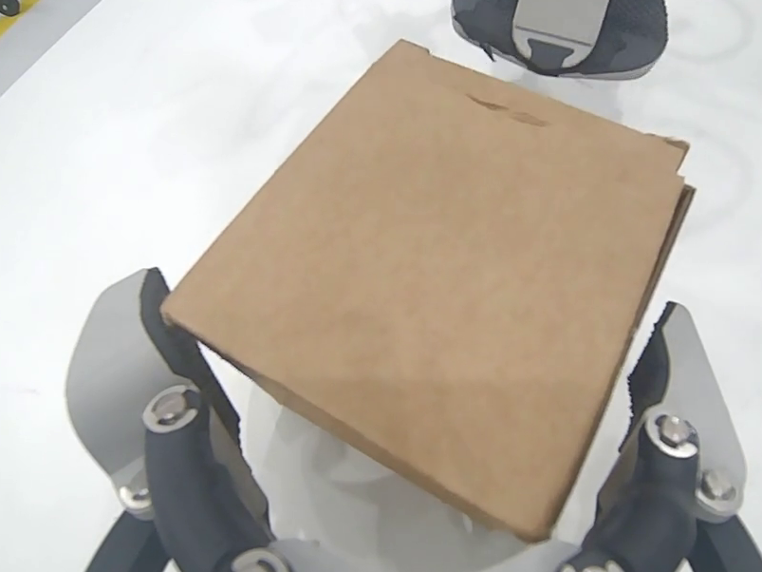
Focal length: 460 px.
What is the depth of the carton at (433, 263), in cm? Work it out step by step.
Physical span ≈ 8.5 cm
Edge pixels: (263, 186), (626, 352)
Span in the image = √((626 − 263)² + (352 − 186)²) = 399 px
Depth = focal length × physical span ÷ span in the image = 460 × 8.5 ÷ 399 = 9.8 cm
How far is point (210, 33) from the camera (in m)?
0.252
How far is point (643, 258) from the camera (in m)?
0.094
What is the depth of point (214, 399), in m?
0.094
